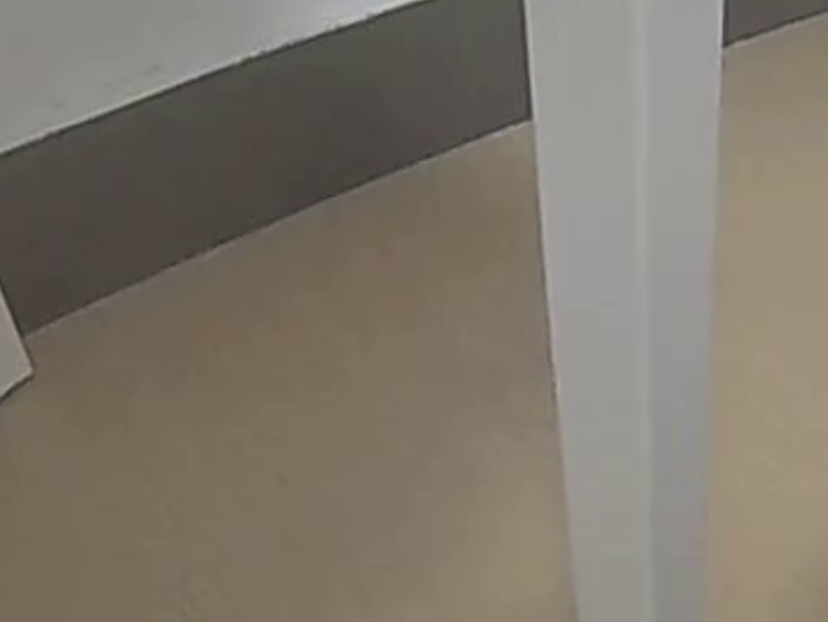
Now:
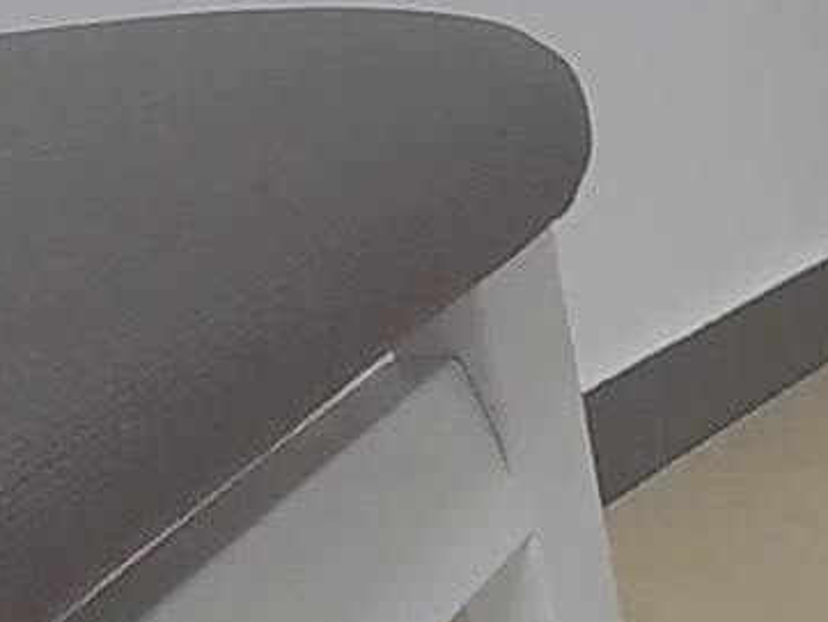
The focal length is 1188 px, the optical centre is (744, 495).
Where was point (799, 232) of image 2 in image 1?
out of view
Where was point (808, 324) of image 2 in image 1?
out of view
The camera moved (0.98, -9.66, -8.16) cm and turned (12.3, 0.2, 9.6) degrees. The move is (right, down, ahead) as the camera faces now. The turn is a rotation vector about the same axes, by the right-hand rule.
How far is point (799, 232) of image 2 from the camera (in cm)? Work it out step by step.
In image 1: out of view, so can't triangulate
Depth ≈ 89.1 cm
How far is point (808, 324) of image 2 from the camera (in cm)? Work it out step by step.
In image 1: out of view, so can't triangulate
Depth ≈ 93.2 cm
